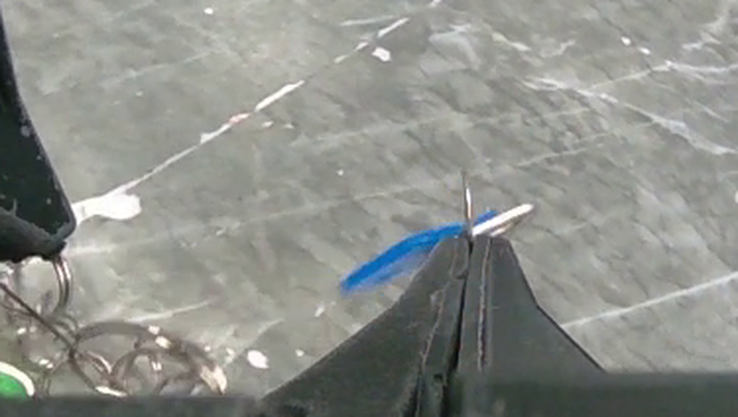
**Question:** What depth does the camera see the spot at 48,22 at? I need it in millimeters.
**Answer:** 369 mm.

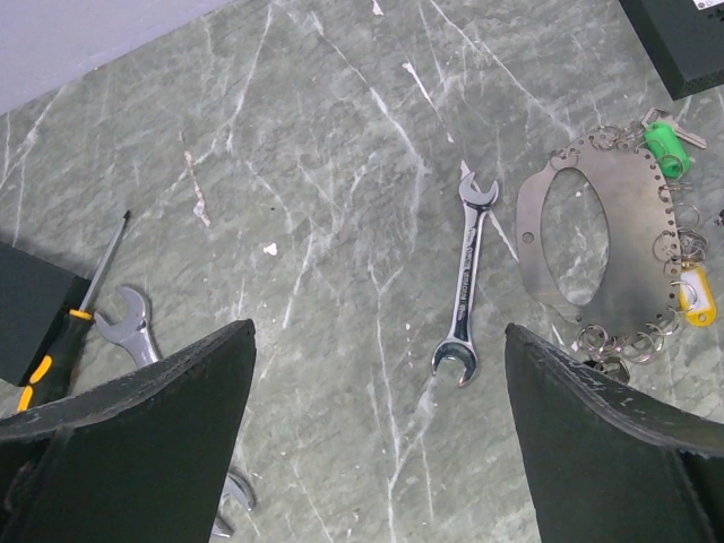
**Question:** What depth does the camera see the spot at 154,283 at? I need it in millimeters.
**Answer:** 443 mm.

